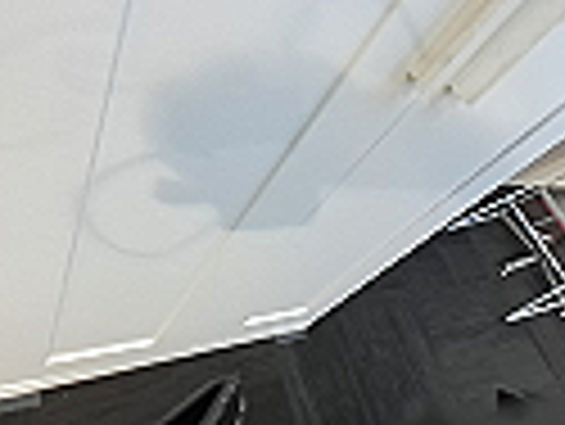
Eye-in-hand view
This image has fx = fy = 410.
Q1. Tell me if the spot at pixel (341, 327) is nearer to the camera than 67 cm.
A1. no

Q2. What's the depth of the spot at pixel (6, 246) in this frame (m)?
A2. Along the camera's viewing axis, the spot at pixel (6, 246) is 0.438 m out.

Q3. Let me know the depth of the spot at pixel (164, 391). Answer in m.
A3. The spot at pixel (164, 391) is at a depth of 0.976 m.

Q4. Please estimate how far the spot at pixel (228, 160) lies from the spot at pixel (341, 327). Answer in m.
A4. Measured in 3D, the distance from the spot at pixel (228, 160) to the spot at pixel (341, 327) is 1.014 m.

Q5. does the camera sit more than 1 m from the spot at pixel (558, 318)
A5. yes

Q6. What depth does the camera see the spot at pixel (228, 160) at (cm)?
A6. The distance between the lens and the spot at pixel (228, 160) is 44.6 cm.

